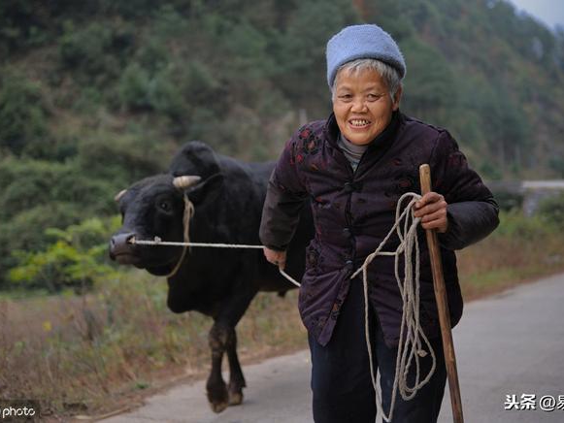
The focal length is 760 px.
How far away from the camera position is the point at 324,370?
122 inches

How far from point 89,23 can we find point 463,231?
109 ft

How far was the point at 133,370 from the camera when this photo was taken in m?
6.57

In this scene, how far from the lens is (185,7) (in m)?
37.3

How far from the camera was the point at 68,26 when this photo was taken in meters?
32.7

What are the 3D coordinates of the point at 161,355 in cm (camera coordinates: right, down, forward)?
(-112, 135, 709)

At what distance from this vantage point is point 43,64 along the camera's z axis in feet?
103

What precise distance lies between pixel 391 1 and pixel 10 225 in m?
30.5

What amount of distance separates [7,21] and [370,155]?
108 feet

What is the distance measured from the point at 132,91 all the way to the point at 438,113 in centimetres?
1710

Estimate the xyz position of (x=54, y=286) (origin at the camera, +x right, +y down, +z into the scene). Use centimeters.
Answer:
(-508, 168, 1703)

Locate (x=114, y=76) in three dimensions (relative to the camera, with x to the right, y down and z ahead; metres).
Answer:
(-7.05, -5.69, 31.92)

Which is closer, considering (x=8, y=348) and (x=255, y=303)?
(x=8, y=348)

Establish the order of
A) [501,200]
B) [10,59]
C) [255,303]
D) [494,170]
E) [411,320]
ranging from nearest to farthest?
[411,320] → [255,303] → [501,200] → [10,59] → [494,170]

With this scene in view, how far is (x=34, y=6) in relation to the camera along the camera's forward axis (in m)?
33.5

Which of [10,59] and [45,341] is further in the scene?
[10,59]

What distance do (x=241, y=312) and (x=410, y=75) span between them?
34346 millimetres

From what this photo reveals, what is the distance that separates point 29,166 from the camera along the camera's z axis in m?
22.3

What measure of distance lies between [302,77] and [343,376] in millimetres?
33414

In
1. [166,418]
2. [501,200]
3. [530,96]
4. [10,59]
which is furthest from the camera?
[530,96]

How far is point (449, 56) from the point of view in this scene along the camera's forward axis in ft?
185

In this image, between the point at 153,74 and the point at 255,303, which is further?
the point at 153,74

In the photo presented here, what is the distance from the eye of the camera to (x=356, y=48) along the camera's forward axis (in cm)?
292
